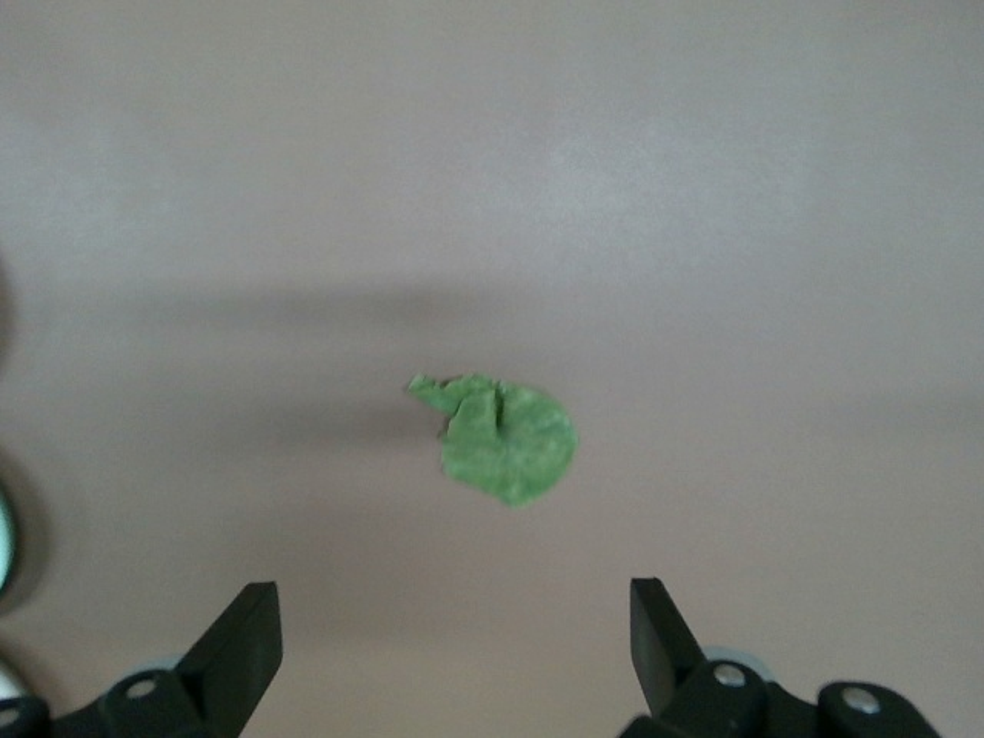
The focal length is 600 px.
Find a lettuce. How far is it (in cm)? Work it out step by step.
Position in the image: (501, 440)
Edge pixels: (412, 394), (566, 469)
Size in the image = √((566 - 412)² + (469 - 394)²) = 171 px
Actual size ≈ 14.2 cm
Depth = focal length · actual size / size in the image = 600 · 14.2 / 171 = 49.8 cm
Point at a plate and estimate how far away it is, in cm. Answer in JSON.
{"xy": [8, 538], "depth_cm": 51.0}
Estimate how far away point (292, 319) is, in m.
0.48
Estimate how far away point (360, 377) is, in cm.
48.9
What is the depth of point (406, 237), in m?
0.46
